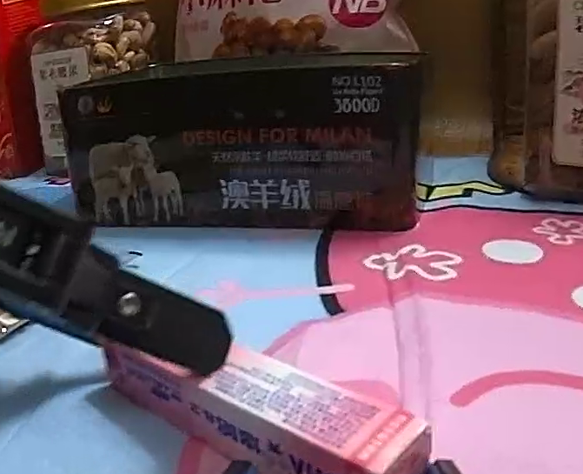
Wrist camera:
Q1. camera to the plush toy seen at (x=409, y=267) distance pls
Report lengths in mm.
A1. I don't see any plush toy in this image.

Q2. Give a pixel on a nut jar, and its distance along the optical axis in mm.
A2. (x=95, y=60), 478 millimetres

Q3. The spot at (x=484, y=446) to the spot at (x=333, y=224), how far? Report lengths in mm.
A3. 179 millimetres.

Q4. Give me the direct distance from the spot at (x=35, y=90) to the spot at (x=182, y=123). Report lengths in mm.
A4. 236 millimetres.

